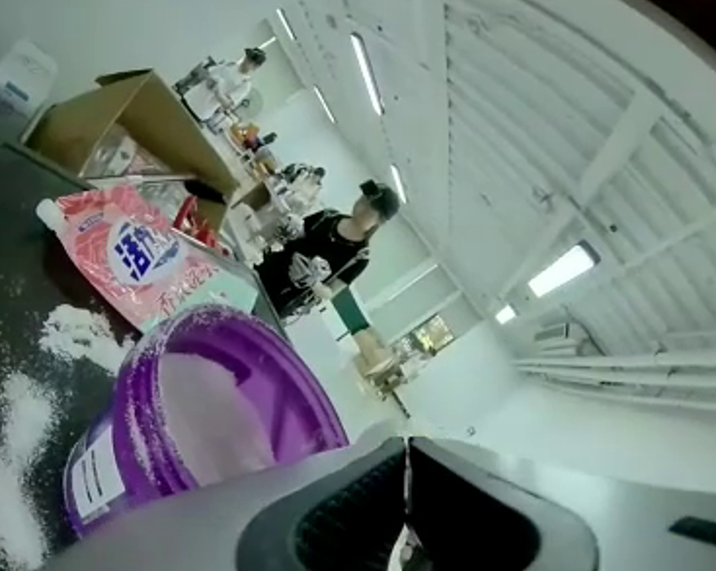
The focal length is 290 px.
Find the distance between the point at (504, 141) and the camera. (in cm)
262.2
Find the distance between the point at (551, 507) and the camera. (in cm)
4.9
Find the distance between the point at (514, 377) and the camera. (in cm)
428.1
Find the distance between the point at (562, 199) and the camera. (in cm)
221.4
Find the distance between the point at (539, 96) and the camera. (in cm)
181.5
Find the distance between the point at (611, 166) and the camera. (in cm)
147.1
